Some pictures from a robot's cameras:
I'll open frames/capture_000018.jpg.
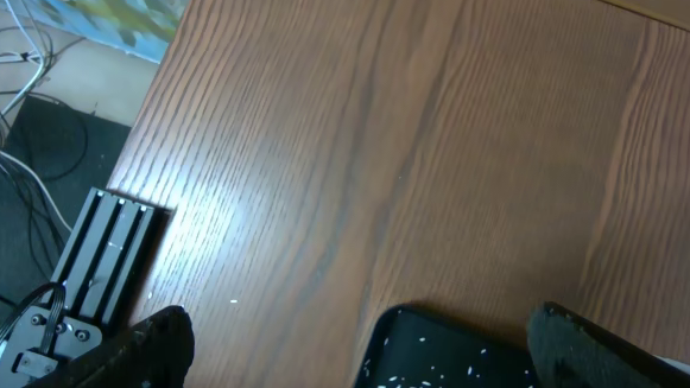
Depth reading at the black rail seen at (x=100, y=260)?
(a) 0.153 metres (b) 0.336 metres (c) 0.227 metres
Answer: b
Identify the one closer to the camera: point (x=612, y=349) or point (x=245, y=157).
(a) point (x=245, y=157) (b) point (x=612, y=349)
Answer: b
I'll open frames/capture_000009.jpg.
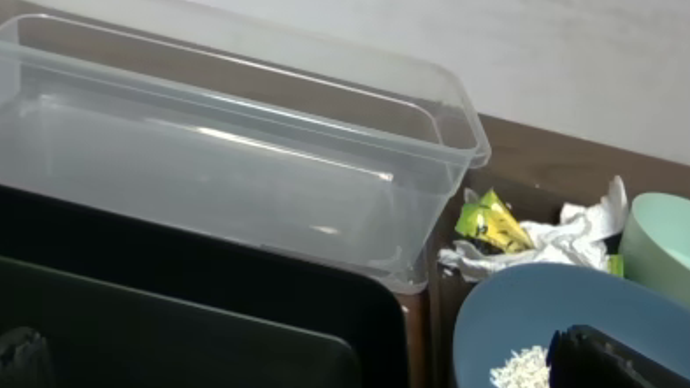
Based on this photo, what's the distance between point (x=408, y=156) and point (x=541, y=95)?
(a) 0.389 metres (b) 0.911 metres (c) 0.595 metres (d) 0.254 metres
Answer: a
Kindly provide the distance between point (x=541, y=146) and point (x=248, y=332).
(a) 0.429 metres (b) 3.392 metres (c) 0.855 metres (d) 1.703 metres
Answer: a
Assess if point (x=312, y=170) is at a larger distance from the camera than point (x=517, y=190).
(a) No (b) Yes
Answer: a
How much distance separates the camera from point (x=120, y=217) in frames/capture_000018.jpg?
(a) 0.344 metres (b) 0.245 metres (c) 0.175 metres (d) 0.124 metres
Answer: a
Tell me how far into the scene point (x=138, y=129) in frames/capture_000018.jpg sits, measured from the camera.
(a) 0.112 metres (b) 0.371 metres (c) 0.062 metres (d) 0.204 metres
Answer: b
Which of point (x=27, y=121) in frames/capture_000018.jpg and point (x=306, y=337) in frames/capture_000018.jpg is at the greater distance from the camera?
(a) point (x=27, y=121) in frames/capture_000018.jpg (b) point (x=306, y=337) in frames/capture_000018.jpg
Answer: a
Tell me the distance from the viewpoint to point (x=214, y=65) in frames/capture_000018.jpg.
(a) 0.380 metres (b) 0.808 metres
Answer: a
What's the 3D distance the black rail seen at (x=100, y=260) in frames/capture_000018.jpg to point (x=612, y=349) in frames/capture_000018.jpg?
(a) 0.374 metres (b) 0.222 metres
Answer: a
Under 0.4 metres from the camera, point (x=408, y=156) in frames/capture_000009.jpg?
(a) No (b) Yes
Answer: b
